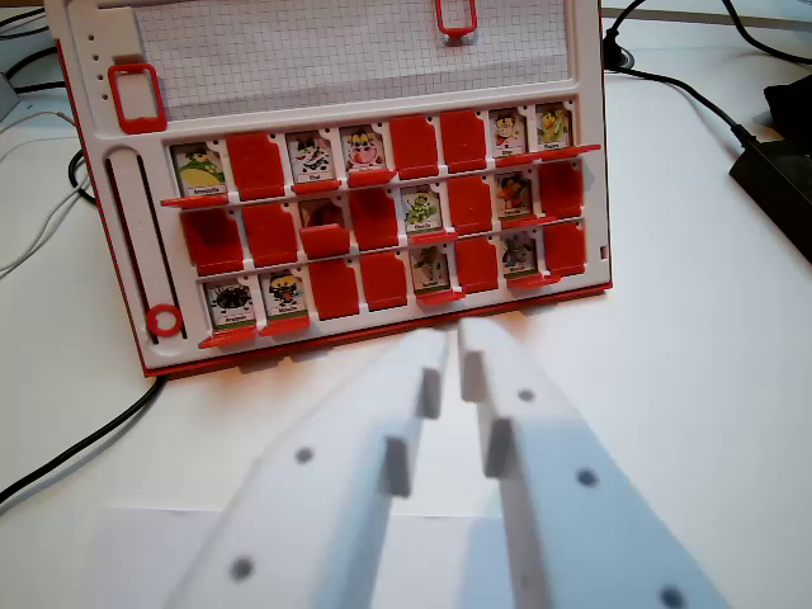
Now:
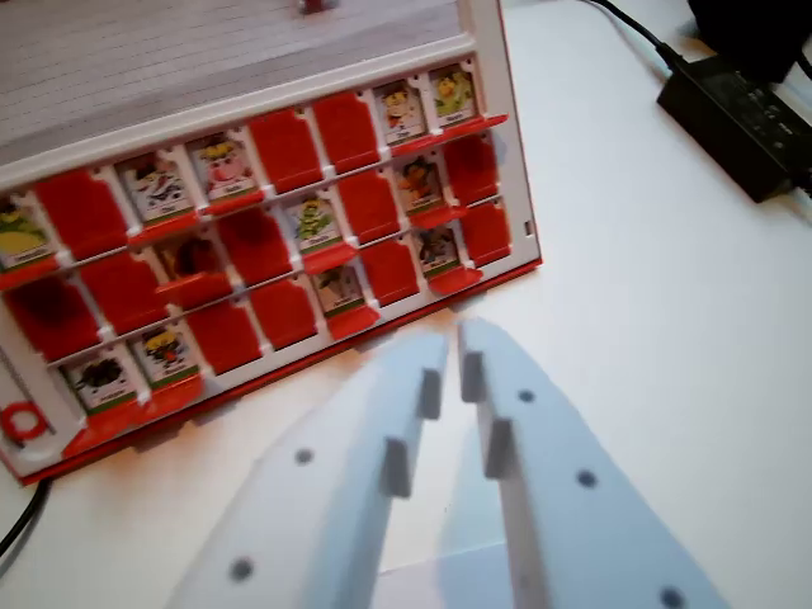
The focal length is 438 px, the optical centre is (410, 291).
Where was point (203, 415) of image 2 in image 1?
[302, 353]
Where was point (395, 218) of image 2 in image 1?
[489, 219]
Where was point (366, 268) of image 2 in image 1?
[456, 258]
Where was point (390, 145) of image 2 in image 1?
[495, 158]
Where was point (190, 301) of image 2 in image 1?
[315, 252]
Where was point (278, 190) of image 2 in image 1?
[401, 177]
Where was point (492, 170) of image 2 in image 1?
[578, 195]
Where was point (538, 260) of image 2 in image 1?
[608, 284]
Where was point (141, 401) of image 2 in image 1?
[258, 326]
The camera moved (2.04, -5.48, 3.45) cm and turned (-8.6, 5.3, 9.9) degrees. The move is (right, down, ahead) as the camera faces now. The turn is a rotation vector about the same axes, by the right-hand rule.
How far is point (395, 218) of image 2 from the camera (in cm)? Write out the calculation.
Same point in image 1: (489, 219)
Lens distortion: small
With the camera's turn undone = (489, 219) rotated by (8.6, -5.3, -9.9) degrees = (430, 141)
Shift in y = 141 − 218 = -77 px
Pixels from centre = 141 − 291 = -150 px
Depth = (focal length × move down − pixels from centre × move ahead) / shift = (438 × (-5.48) − (-150) × 3.45) / (-77) = (-2400.24 − (-517.5)) / (-77) = -1882.74 / (-77) = 24.5 cm
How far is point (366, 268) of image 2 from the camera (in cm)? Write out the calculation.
Same point in image 1: (456, 258)
Lens distortion: small
With the camera's turn undone = (456, 258) rotated by (8.6, -5.3, -9.9) degrees = (404, 187)
Shift in y = 187 − 268 = -81 px
Pixels from centre = 187 − 291 = -104 px
Depth = (focal length × move down − pixels from centre × move ahead) / shift = (438 × (-5.48) − (-104) × 3.45) / (-81) = (-2400.24 − (-358.8)) / (-81) = -2041.44 / (-81) = 25.2 cm
